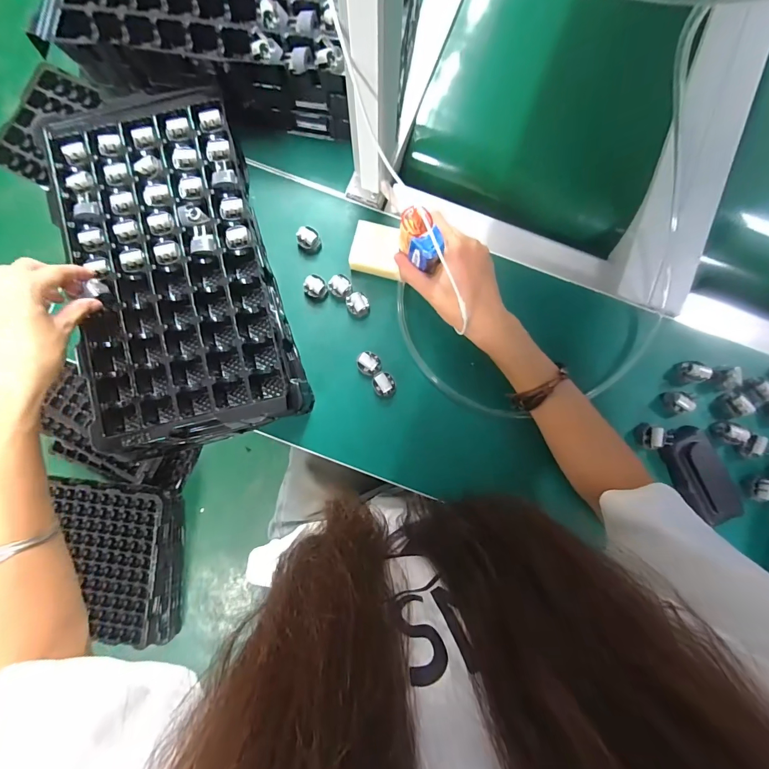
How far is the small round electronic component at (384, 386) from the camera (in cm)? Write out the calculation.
Opposite edges: (382, 370), (382, 398)
True size ≈ 3.2 cm
Size in the image = 398 - 370 = 28 px
Focal length ≈ 380 px
Distance = focal length · true size / size in the image = 380 · 3.2 / 28 = 43.4 cm
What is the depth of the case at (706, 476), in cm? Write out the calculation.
Opposite edges: (671, 430), (726, 522)
True size ≈ 11.8 cm
Size in the image = √((726 - 671)² + (522 - 430)²) = 107 px
Distance = focal length · true size / size in the image = 380 · 11.8 / 107 = 41.9 cm
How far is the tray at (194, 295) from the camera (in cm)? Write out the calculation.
Opposite edges: (119, 101), (208, 442)
True size ≈ 38.6 cm
Size in the image = √((208 - 119)² + (442 - 101)²) = 352 px
Distance = focal length · true size / size in the image = 380 · 38.6 / 352 = 41.7 cm
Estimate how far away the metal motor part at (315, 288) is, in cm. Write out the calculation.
Opposite edges: (315, 274), (315, 301)
True size ≈ 3.1 cm
Size in the image = 301 - 274 = 27 px
Distance = focal length · true size / size in the image = 380 · 3.1 / 27 = 43.6 cm
